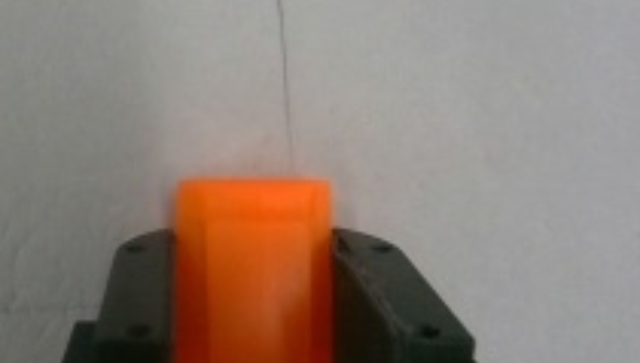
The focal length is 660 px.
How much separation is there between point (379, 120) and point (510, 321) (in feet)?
0.14

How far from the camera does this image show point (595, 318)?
0.12 metres

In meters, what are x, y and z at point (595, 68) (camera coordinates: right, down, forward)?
(0.046, -0.019, 0.127)

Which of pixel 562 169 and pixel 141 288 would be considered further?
pixel 562 169

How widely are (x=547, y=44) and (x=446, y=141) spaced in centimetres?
2.4

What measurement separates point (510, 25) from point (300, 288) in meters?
0.07

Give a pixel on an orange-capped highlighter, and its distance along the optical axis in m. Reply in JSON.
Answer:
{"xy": [251, 297], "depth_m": 0.082}

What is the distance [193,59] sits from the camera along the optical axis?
0.367 ft

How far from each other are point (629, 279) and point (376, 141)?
5.0 centimetres

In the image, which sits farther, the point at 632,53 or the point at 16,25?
the point at 632,53

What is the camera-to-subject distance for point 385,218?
0.381ft

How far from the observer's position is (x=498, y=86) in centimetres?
12.3

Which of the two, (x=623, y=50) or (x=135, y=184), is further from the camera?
(x=623, y=50)

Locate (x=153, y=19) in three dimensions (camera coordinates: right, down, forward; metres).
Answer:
(-0.028, -0.027, 0.111)

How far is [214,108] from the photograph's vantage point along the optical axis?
11.2 cm

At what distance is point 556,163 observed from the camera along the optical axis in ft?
0.41

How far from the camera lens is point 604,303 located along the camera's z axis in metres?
0.12

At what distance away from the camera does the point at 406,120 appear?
11.9cm
